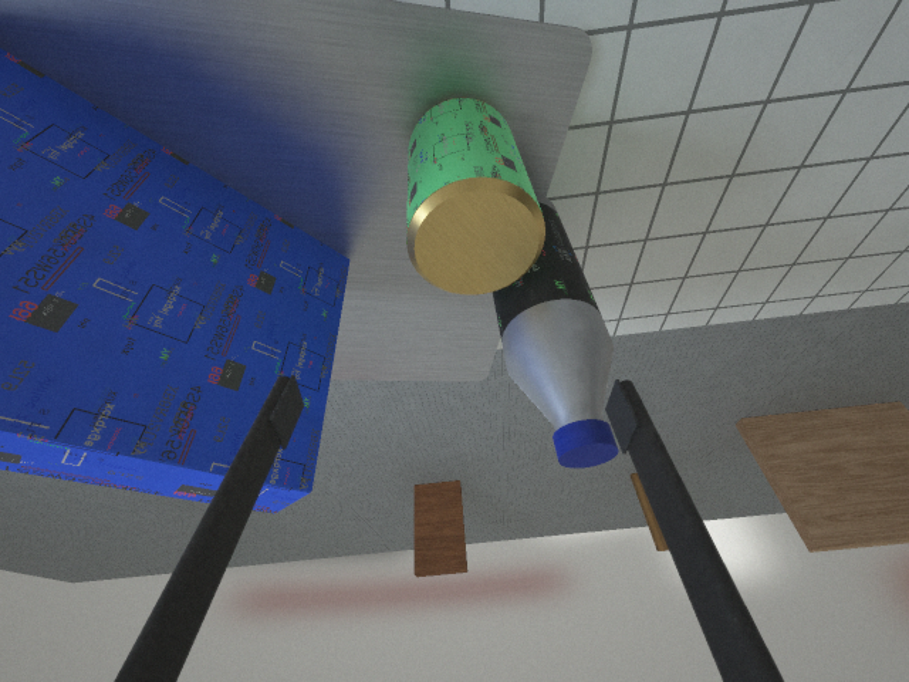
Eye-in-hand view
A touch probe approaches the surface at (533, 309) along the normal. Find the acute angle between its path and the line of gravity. around 90°
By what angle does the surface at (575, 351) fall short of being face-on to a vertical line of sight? around 65°
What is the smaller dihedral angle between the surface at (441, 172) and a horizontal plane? around 90°
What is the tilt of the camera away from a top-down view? around 50°
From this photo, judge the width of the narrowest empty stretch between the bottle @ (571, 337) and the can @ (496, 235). around 10 millimeters
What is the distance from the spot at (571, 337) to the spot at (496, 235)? around 68 millimeters
